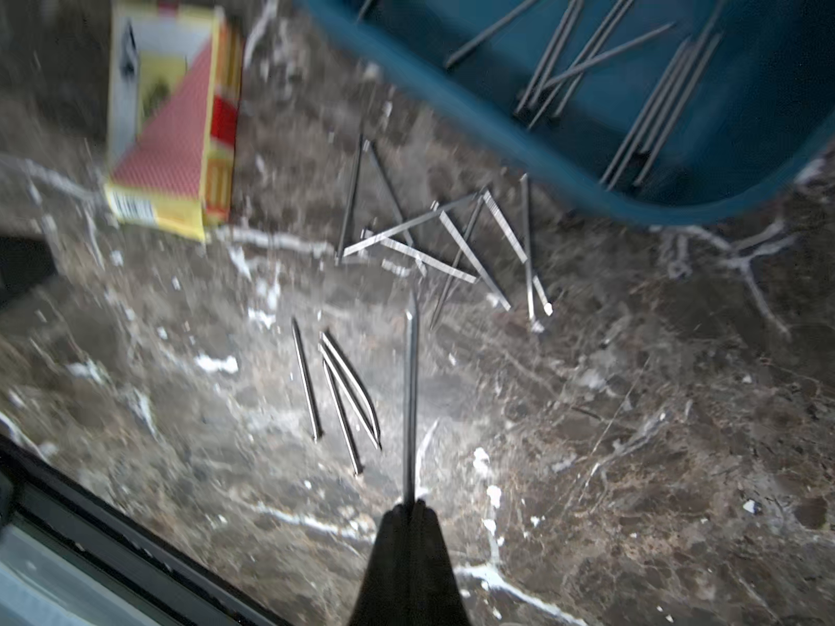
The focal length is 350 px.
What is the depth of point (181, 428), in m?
0.243
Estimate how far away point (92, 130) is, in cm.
22.2
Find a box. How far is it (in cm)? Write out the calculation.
Location: (174, 46)
Endpoints: (108, 118), (236, 125)
Apparent size = sqrt((236 - 108)**2 + (125 - 118)**2) = 128 px
True size ~ 7.0 cm
Distance = focal length * true size / apparent size = 350 * 7.0 / 128 = 19.1 cm
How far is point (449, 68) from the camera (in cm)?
18.3
